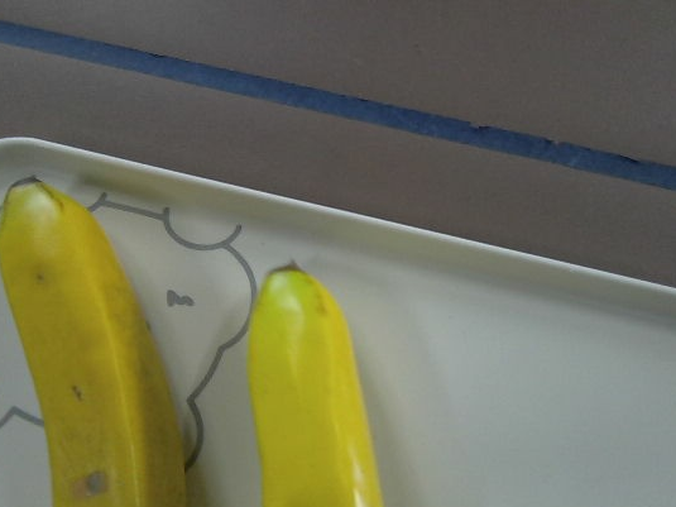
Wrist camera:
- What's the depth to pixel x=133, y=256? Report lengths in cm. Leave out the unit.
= 22.2
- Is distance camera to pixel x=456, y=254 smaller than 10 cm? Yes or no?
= no
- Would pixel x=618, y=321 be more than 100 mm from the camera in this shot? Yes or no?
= yes
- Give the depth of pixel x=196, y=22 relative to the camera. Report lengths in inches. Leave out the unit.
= 9.7
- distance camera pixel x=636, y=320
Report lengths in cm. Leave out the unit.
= 21.8
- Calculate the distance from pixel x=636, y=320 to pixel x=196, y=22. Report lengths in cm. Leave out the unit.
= 21.1
